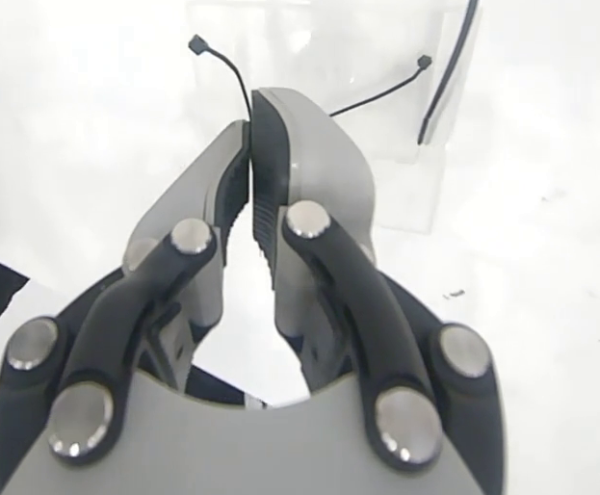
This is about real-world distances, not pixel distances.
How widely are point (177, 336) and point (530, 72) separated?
16.2 cm

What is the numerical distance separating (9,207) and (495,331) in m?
0.325

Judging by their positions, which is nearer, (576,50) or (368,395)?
(368,395)

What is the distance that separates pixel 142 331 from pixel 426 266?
0.669 ft

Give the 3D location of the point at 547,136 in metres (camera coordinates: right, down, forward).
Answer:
(0.102, -0.049, 0.187)

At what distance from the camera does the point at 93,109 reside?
214mm

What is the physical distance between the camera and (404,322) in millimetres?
77

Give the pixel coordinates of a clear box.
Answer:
(408,186)

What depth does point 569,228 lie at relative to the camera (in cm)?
22.1

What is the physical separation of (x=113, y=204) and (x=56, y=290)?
134 millimetres

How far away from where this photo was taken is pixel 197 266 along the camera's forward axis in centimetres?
8.3

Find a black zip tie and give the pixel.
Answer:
(221,58)

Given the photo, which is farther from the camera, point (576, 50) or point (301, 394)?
point (301, 394)

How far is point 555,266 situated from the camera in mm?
240

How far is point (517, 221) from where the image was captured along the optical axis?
0.223 m

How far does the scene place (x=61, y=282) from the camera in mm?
346

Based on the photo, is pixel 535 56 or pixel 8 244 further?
pixel 8 244

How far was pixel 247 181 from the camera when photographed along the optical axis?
108 millimetres

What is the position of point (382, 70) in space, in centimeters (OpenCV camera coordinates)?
(3.5, -7.5, 17.4)
